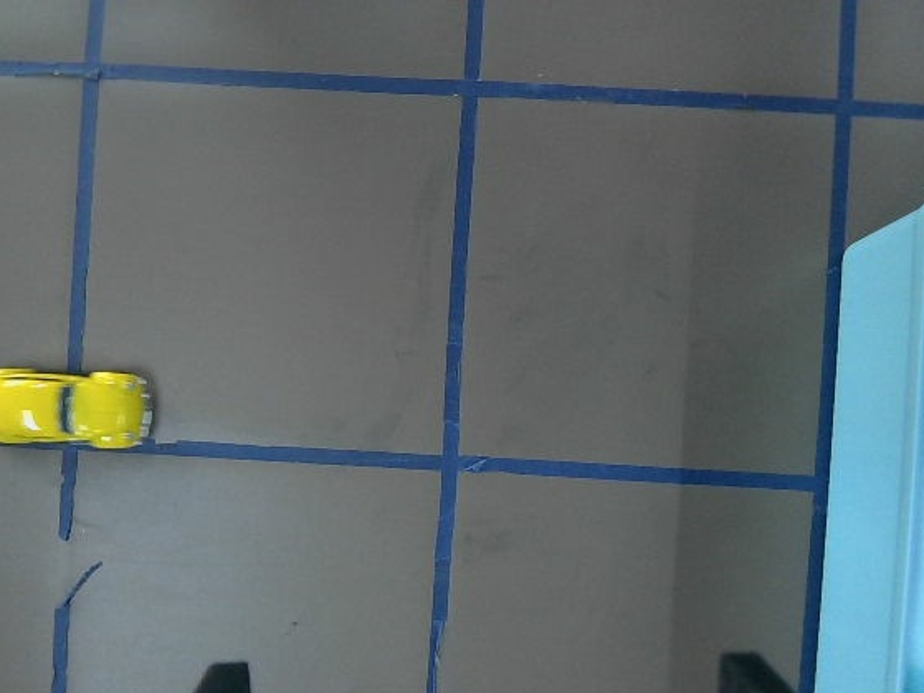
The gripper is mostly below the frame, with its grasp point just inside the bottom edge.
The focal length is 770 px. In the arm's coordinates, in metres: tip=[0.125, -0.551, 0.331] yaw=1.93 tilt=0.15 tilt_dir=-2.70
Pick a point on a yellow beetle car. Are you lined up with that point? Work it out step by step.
Yellow beetle car: pixel (17, 406)
Spot straight below the gripper: (451, 508)
Offset right in the image ~ -0.265 m
Offset up in the image ~ 0.071 m
Image right, in the arm's axes = (cos(yaw), sin(yaw)) = (cos(1.93), sin(1.93)) = (-0.352, 0.936)
Image up, in the arm's axes = (-sin(yaw), cos(yaw)) = (-0.936, -0.352)
Move = offset right * image right + offset up * image up = -0.265 * (-0.352, 0.936) + 0.071 * (-0.936, -0.352) = (0.027, -0.273) m
Target = tip + move = (0.125, -0.551) + (0.027, -0.273) = (0.152, -0.824) m
Distance to move = sqrt(0.027**2 + (-0.273)**2) = 0.274 m
Lined up (within 0.02 m)? 0.274 >= 0.02, so no
